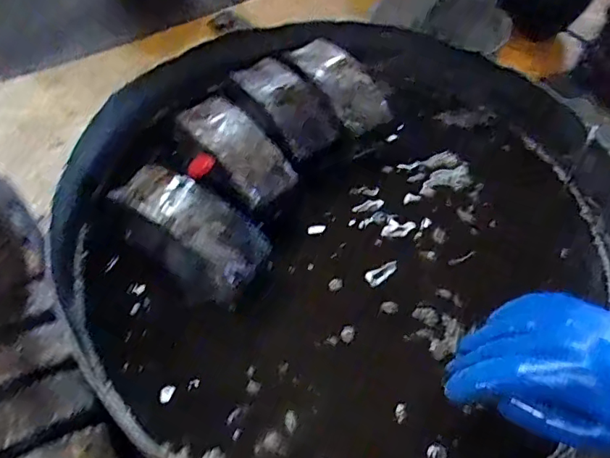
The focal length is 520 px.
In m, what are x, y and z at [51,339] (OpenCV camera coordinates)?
(-0.303, 0.132, 0.619)

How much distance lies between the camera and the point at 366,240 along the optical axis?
575 millimetres

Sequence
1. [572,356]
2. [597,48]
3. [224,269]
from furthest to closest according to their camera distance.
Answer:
[597,48]
[224,269]
[572,356]

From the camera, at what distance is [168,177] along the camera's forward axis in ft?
1.72

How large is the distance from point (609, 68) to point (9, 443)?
1.48 meters

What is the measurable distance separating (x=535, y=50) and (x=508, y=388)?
1294 mm

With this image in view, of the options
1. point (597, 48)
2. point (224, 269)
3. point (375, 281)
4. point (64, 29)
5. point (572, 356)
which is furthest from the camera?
point (64, 29)

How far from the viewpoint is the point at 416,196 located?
0.59 m

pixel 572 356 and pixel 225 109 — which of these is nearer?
pixel 572 356

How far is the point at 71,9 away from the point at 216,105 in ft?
3.75

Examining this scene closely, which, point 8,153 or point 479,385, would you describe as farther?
point 8,153

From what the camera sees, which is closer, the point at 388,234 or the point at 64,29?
the point at 388,234

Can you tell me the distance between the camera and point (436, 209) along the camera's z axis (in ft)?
1.94

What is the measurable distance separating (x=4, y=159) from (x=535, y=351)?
1136 mm

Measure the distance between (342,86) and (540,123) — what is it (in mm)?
245

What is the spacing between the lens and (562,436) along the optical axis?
0.38 m

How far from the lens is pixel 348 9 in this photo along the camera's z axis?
4.845 feet

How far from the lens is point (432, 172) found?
0.62 meters

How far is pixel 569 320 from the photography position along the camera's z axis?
39.1 centimetres

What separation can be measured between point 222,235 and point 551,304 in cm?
29.4

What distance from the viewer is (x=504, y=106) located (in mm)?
649

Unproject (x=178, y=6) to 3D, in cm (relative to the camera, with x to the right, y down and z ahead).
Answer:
(-37.1, -65.1, 151.7)

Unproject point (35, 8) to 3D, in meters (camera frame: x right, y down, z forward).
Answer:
(-0.746, -0.610, 1.431)
